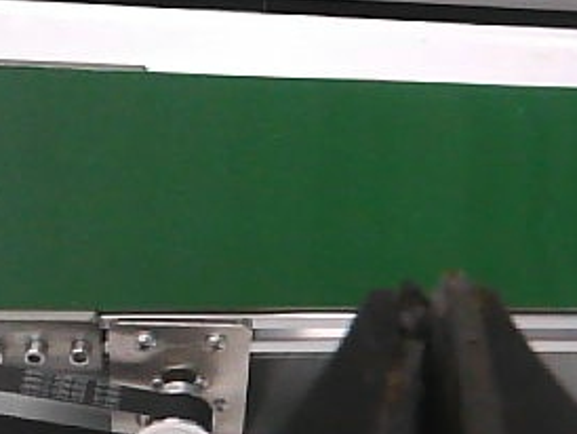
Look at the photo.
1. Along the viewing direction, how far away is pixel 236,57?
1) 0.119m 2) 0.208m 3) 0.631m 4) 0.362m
3) 0.631m
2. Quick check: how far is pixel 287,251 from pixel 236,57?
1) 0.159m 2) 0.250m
2) 0.250m
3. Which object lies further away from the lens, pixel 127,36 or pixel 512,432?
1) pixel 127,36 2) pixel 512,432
1) pixel 127,36
